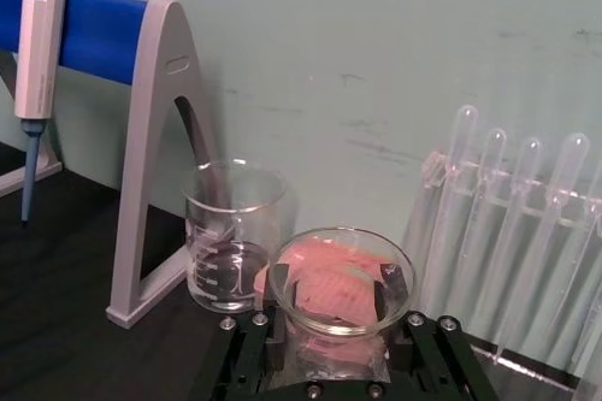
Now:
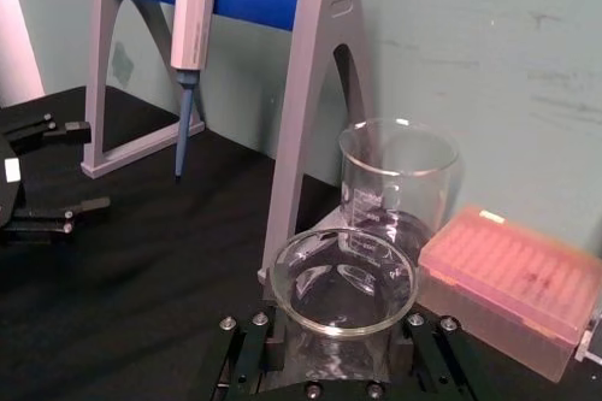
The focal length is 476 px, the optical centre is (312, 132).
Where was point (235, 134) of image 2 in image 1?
[92, 173]
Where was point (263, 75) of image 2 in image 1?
[118, 117]
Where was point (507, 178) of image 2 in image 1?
[332, 208]
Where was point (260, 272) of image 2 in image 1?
[109, 310]
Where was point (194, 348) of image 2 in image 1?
[35, 391]
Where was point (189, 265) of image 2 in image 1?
[35, 309]
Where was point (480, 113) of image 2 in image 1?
[307, 153]
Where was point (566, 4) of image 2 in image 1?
[363, 66]
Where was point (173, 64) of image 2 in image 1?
[17, 113]
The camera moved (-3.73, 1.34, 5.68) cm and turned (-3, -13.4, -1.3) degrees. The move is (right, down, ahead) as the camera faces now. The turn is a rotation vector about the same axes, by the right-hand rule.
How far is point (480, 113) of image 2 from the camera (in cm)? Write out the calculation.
In image 1: (307, 153)
Lens distortion: small
With the camera's turn undone = (307, 153) rotated by (3, 13.4, 1.3) degrees = (420, 129)
Parallax in x = 420 - 480 = -60 px
Pixels from centre = 420 - 312 = 108 px
Depth = (focal length · move right - pixels from centre · move ahead) / parallax = (476 · (-3.73) - 108 · 5.68) / (-60) = (-1775.48 - 613.44) / (-60) = -2388.92 / (-60) = 39.8 cm
